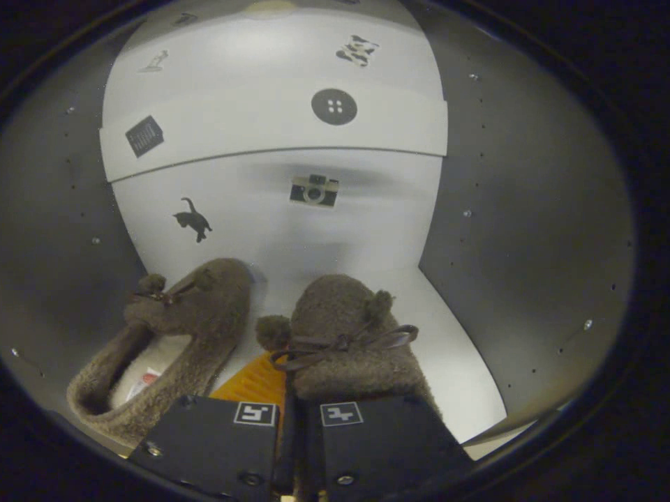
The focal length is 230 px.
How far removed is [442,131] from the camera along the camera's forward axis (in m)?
0.192

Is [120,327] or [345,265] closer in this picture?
[120,327]

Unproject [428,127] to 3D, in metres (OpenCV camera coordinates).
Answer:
(0.103, -0.145, 0.188)

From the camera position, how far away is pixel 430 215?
25.2cm

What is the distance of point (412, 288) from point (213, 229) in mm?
235

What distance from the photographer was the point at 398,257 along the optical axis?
282 millimetres

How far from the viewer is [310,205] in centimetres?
21.8

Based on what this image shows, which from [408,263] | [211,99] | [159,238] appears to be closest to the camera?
[211,99]

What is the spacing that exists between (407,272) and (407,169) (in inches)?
5.79

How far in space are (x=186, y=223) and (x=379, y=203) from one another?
0.660ft

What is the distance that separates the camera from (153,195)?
0.556 feet

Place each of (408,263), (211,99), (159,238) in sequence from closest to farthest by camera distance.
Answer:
(211,99) < (159,238) < (408,263)

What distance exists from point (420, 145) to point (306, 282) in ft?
0.726

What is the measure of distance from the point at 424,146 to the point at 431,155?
0.014m

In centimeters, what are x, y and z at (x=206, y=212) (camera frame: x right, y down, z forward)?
(-12.4, -4.6, 19.7)

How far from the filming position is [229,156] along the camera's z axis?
173 mm

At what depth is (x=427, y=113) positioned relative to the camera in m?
0.180

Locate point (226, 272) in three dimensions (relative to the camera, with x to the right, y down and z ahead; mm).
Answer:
(-96, 22, 186)

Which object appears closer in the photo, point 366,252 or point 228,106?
point 228,106

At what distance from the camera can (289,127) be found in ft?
0.560

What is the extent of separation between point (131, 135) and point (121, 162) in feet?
0.113

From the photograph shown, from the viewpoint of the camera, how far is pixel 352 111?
17.1cm

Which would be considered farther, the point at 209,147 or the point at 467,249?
the point at 467,249
